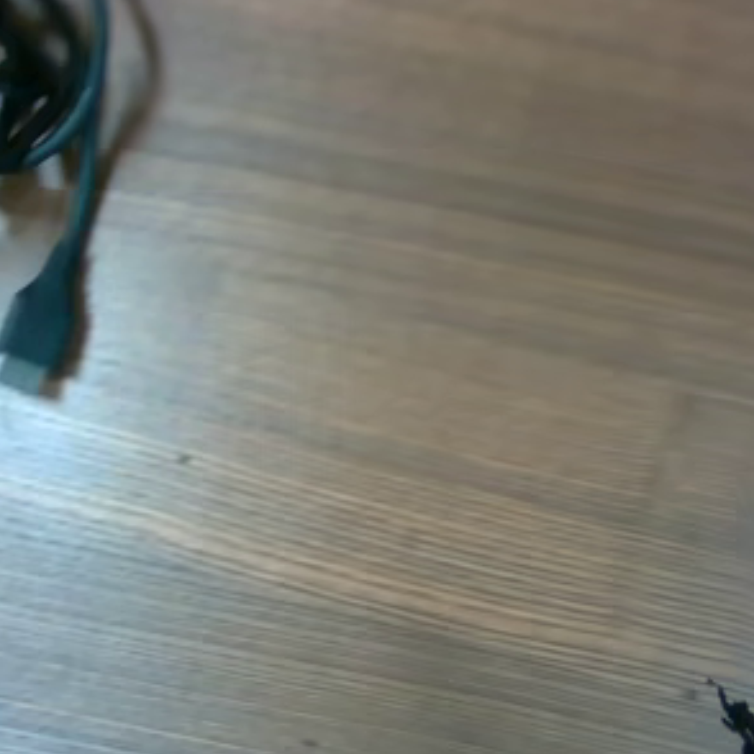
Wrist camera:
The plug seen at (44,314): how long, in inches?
2.0 in
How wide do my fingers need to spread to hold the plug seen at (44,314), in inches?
0.8 in
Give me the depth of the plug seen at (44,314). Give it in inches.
10.6 in
